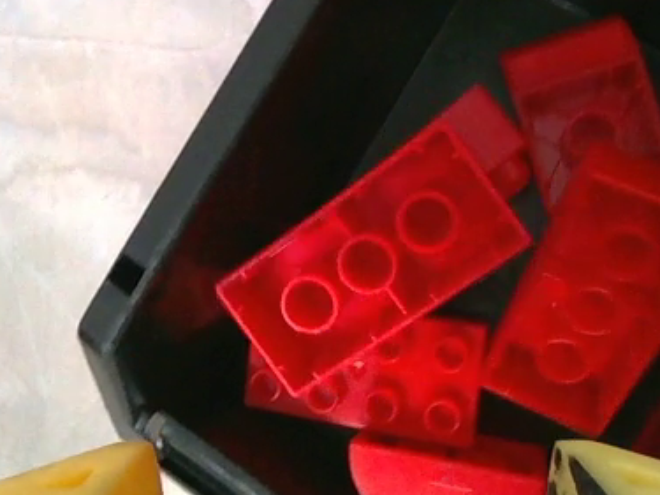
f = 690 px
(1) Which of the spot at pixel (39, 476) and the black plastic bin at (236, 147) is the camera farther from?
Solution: The black plastic bin at (236, 147)
